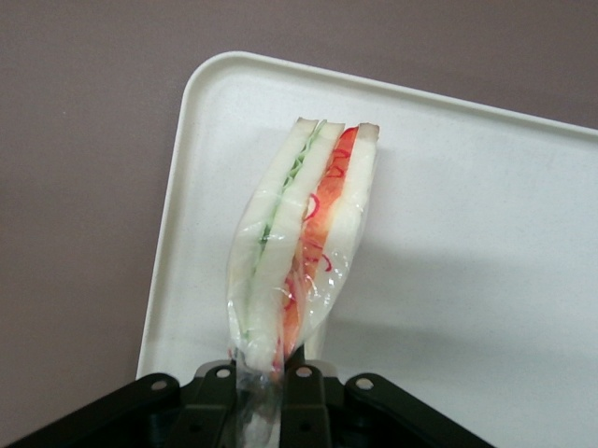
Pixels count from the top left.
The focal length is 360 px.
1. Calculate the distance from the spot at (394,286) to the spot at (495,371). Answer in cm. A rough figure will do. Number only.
9
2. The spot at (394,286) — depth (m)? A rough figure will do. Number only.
0.24
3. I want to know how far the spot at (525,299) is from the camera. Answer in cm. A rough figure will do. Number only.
24
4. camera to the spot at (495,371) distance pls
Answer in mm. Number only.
246
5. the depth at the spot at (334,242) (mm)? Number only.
158
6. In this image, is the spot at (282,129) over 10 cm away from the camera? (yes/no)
yes
